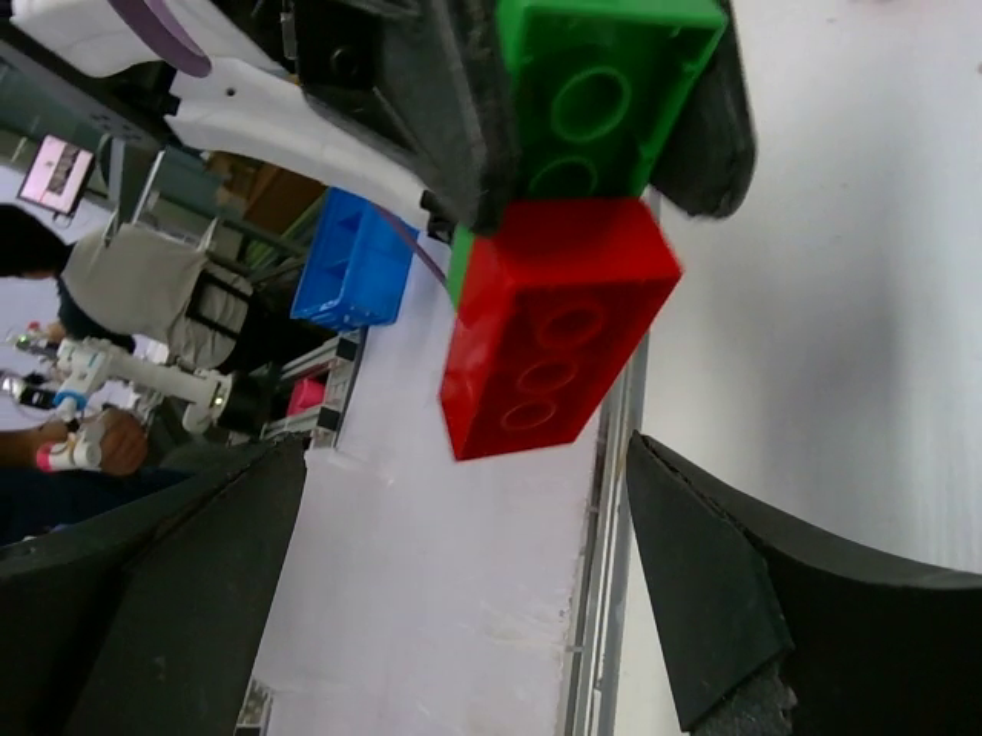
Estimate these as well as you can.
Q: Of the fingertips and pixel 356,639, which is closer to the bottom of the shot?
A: pixel 356,639
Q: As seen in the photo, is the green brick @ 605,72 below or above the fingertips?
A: above
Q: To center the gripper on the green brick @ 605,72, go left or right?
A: right
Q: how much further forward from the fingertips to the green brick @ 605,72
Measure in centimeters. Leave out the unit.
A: 0.9
